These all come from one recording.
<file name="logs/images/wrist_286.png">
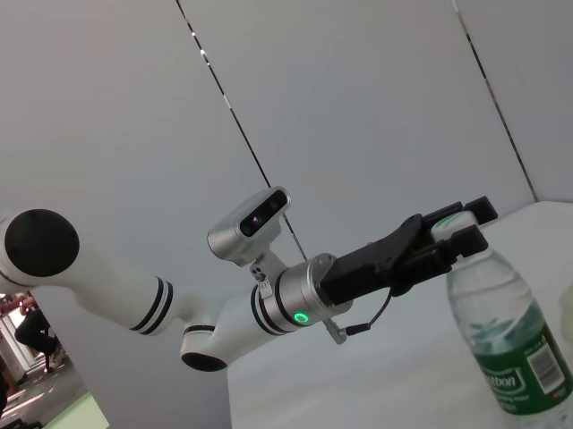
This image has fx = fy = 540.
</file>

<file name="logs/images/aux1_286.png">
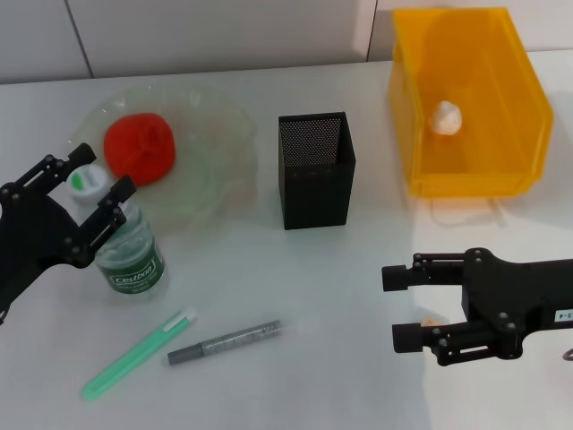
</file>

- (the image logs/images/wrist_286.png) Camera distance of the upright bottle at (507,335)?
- approx. 15.4 inches
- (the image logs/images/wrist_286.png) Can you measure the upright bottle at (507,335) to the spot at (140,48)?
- approx. 26.3 inches
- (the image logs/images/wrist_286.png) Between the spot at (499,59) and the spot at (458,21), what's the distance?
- approx. 3.8 inches
